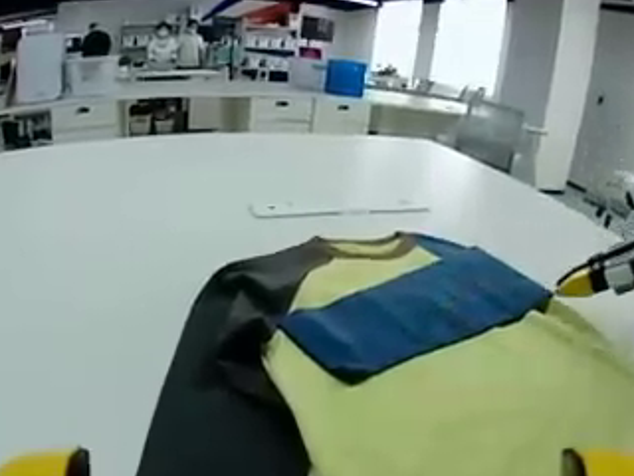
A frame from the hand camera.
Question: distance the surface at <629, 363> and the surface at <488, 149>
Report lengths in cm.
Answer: approx. 273.1 centimeters

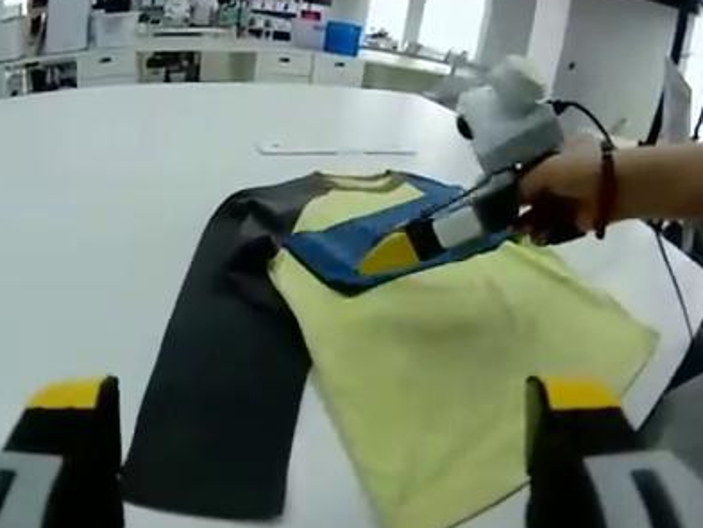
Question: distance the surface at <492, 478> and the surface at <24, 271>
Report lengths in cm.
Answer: approx. 40.2 centimeters

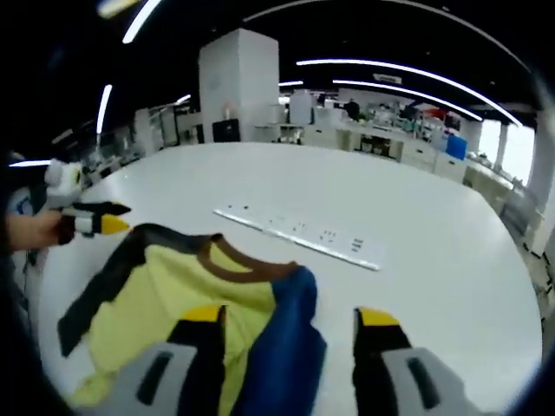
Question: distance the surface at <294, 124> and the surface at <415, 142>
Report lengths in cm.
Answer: approx. 146.1 centimeters

